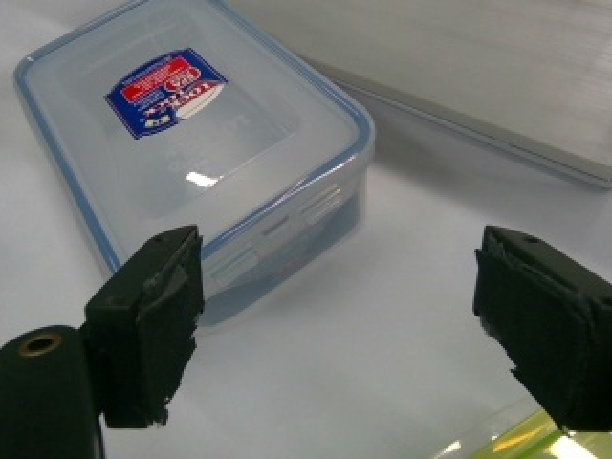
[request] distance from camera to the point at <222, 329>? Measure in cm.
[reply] approximately 21 cm
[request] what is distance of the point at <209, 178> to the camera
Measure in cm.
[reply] approximately 17 cm
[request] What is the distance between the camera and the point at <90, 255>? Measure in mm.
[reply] approximately 246 mm
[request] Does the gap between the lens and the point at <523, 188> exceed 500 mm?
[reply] no
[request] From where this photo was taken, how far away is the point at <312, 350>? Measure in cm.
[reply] approximately 20 cm
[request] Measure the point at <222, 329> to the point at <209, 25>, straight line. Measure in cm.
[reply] approximately 16 cm
